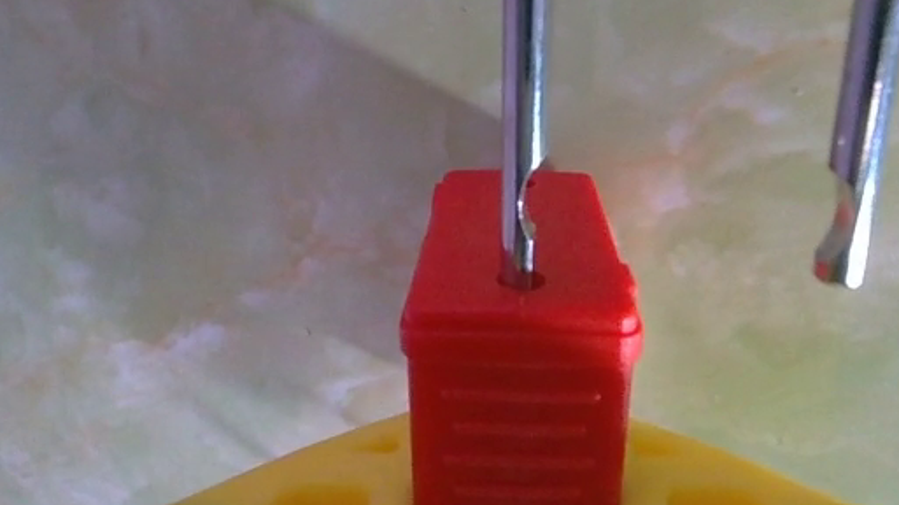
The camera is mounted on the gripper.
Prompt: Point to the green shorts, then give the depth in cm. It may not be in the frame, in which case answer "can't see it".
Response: can't see it

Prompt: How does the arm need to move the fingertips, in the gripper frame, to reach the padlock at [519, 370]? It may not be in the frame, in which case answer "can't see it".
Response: 0.1 cm to the right, 3.1 cm up, 2.5 cm back

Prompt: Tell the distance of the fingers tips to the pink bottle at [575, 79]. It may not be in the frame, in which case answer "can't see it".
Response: can't see it

